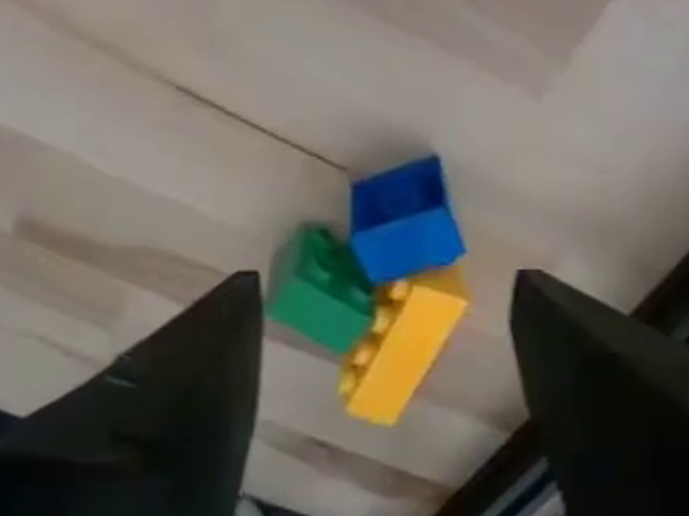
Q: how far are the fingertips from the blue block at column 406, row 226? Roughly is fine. about 10 cm
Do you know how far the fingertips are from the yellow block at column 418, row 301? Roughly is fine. about 11 cm
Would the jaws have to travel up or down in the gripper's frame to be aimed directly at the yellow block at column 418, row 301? down
